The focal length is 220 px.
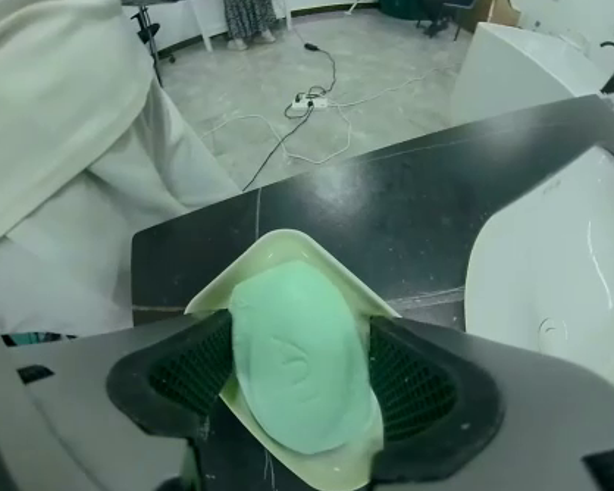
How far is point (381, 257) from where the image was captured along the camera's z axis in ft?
0.459

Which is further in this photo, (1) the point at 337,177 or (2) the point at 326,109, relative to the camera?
(2) the point at 326,109

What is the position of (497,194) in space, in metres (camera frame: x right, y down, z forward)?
(0.156, -0.035, 0.147)

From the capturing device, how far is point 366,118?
3.941ft

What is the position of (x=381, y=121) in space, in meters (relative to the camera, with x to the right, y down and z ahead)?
(0.465, -0.747, 1.186)

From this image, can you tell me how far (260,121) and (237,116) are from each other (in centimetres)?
18.8

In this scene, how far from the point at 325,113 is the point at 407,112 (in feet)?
1.796

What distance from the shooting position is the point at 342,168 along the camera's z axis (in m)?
0.170

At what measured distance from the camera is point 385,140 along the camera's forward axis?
113.4cm

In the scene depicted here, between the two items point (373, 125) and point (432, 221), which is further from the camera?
point (373, 125)

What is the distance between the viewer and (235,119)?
1269 mm

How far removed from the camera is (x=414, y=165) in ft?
0.528

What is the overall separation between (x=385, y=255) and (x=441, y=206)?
0.193ft

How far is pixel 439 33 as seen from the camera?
165.0cm

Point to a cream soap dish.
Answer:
[210, 297]

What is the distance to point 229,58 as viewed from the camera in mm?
1604

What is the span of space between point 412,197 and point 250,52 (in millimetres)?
2414

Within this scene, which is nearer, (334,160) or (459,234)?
(459,234)
